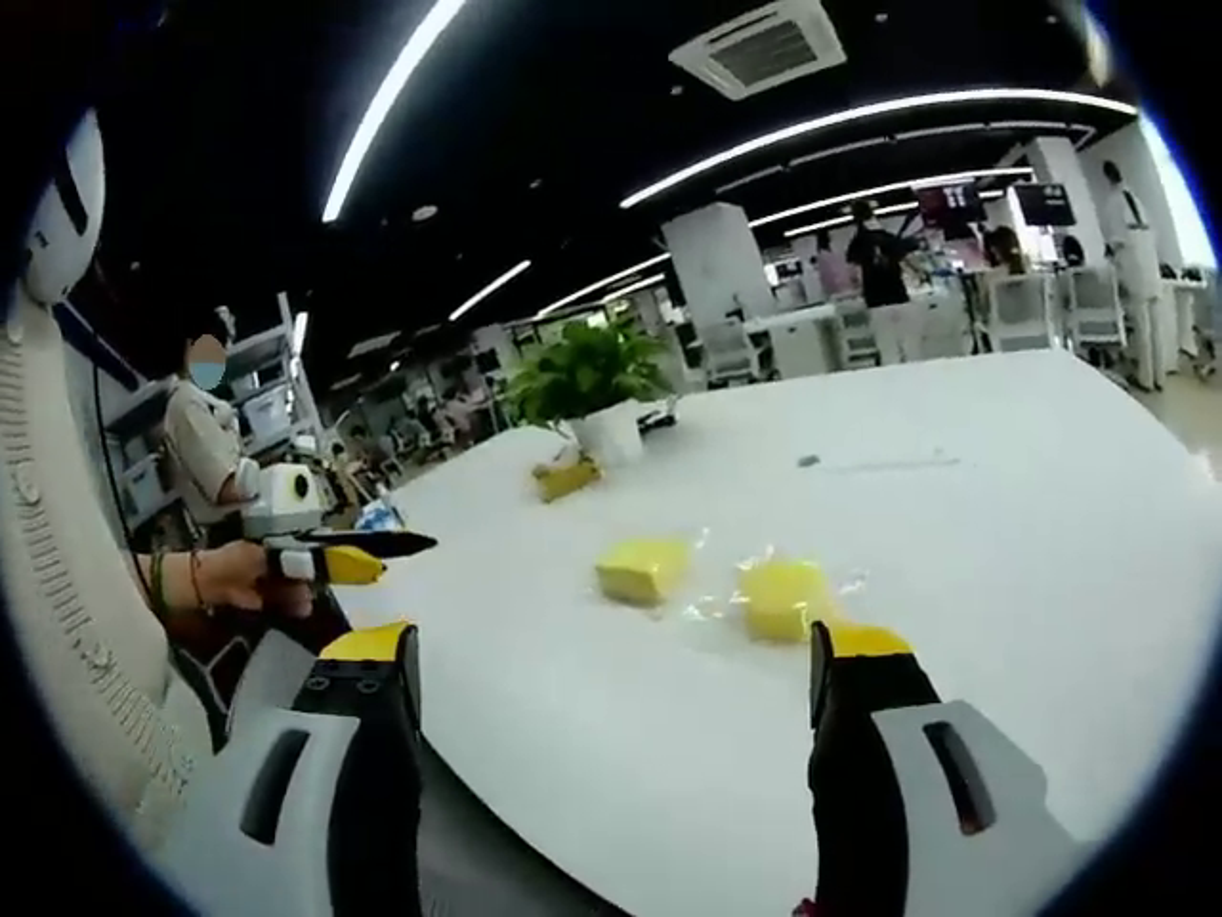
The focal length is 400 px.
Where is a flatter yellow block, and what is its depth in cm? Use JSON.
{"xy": [638, 572], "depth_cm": 40.6}
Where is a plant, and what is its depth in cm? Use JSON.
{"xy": [600, 367], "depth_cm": 82.4}
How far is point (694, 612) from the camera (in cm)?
36.9
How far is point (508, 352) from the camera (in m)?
5.404
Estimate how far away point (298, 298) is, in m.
3.030
